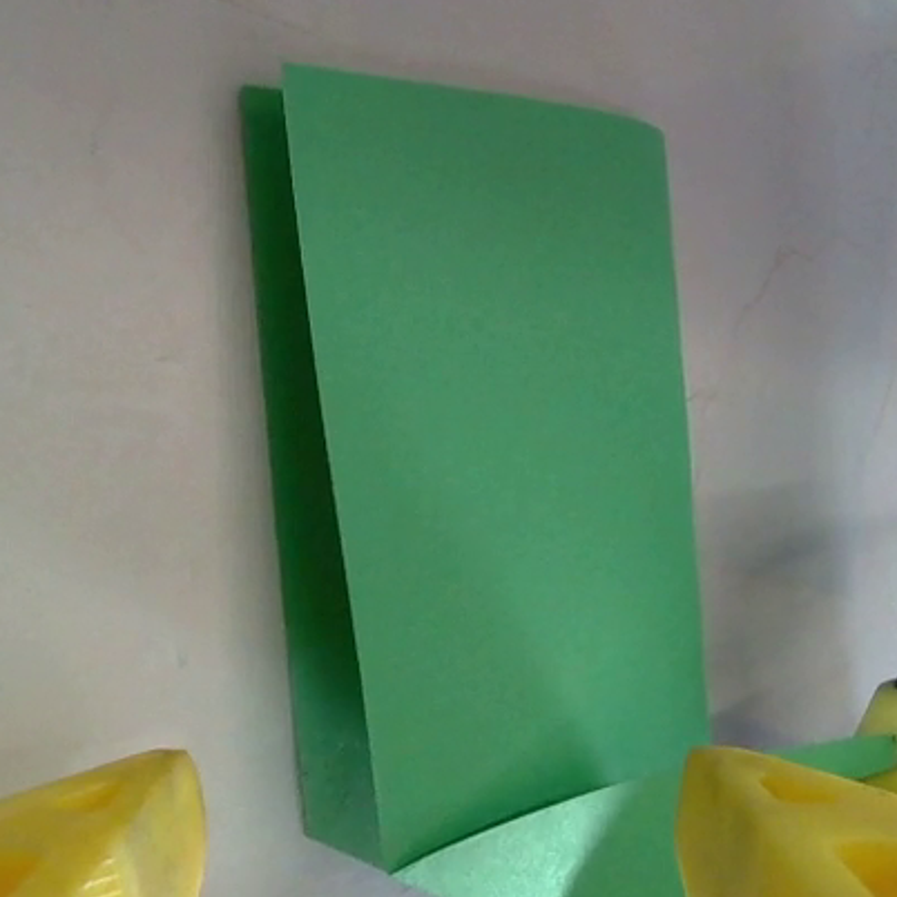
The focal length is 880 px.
Projected onto the approach axis, the distance from the fingertips to the green paper sheet located at (x=496, y=619) comes to 4 cm.
For the fingers to line up with the green paper sheet located at (x=496, y=619), the hand should shift 1 cm to the right.
